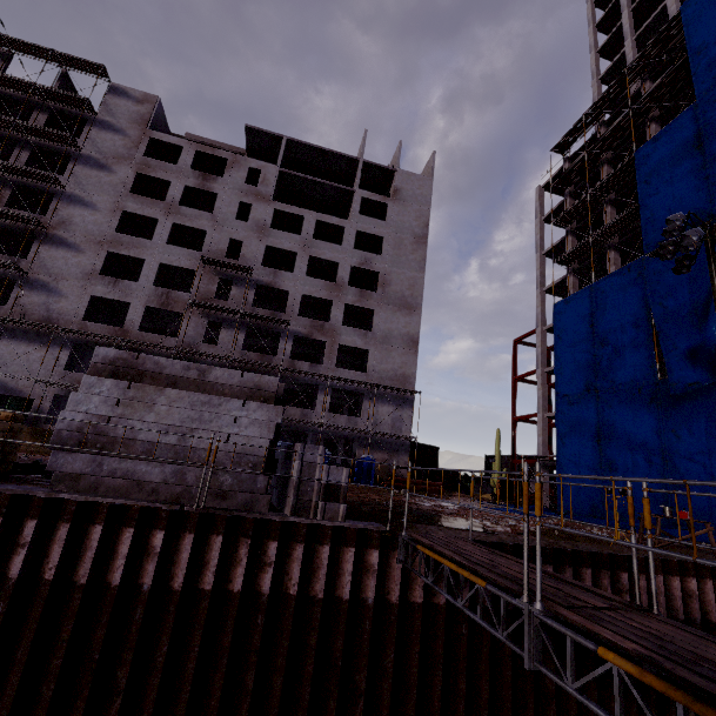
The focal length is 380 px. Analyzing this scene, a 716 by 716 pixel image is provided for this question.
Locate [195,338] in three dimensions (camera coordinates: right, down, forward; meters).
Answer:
(-13.26, -1.65, 31.04)

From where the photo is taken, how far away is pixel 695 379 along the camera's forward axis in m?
18.3

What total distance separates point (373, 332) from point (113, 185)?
84.5 ft

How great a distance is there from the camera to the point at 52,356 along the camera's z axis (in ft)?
93.1

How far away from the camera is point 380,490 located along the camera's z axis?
24916 millimetres

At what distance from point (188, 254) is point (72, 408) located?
2847cm

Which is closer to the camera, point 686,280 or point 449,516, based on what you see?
point 449,516

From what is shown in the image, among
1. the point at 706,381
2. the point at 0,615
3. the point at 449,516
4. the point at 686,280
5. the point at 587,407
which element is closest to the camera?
the point at 0,615

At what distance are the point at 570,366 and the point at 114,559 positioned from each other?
28.8 m

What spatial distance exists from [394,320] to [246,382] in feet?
90.3

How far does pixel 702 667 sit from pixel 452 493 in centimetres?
3633

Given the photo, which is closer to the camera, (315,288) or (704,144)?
(704,144)

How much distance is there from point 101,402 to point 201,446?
7.02ft

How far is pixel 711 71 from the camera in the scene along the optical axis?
20925 millimetres

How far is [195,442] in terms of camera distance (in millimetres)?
7893

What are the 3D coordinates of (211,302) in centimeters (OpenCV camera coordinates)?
(-1241, -469, 3206)

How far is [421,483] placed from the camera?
29.2 m

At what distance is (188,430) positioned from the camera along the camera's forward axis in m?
7.92

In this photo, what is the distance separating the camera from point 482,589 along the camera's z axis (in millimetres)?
4709

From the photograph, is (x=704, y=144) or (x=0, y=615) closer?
(x=0, y=615)

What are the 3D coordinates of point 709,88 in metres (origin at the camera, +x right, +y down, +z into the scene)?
(19.87, -15.21, 20.87)

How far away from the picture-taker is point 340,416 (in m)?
32.0

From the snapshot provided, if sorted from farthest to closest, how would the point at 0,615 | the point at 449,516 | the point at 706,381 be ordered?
the point at 706,381 > the point at 449,516 > the point at 0,615
